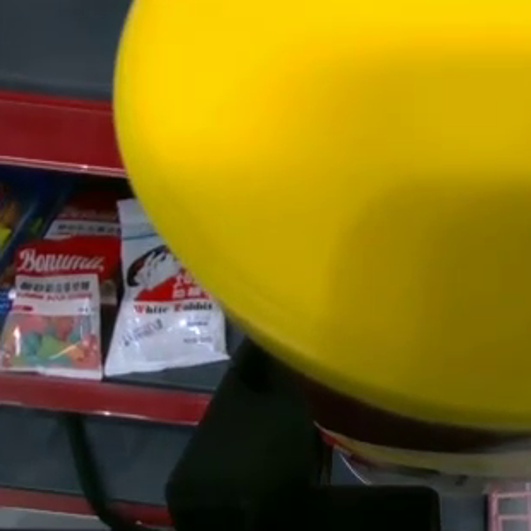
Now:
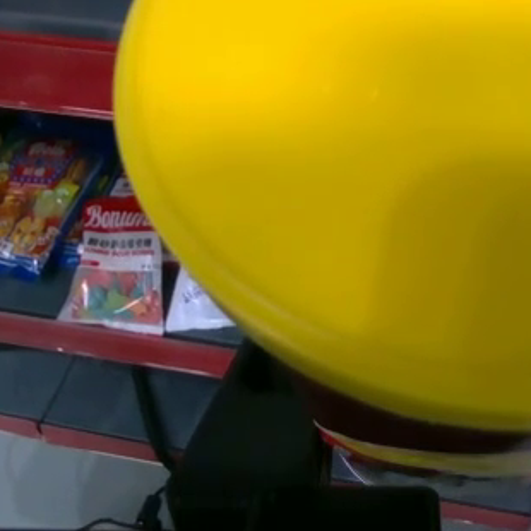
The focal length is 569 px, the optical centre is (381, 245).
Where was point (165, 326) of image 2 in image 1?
[103, 370]
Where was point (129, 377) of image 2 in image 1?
[62, 428]
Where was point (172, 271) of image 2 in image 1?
[110, 314]
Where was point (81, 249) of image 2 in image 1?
[13, 294]
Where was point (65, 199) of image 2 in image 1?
out of view
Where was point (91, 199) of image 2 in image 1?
[24, 243]
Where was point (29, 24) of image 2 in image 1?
out of view
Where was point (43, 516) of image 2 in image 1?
out of view
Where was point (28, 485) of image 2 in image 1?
out of view
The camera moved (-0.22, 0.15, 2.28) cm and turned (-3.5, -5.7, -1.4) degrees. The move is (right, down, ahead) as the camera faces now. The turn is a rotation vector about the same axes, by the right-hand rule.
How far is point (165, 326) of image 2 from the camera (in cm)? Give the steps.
Match in image 1: (103, 370)
Lens distortion: small
Corrected for the turn = (103, 370) rotated by (3.5, 5.7, 1.4) degrees = (170, 324)
Shift in x = 170 − 165 = 5 px, too small to triangulate
Estimated depth ≈ 66.0 cm
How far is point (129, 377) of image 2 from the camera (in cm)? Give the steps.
Match in image 1: (62, 428)
Lens distortion: small
Corrected for the turn = (62, 428) rotated by (3.5, 5.7, 1.4) degrees = (134, 376)
Shift in x = 134 − 129 = 5 px, too small to triangulate
Estimated depth ≈ 105.2 cm
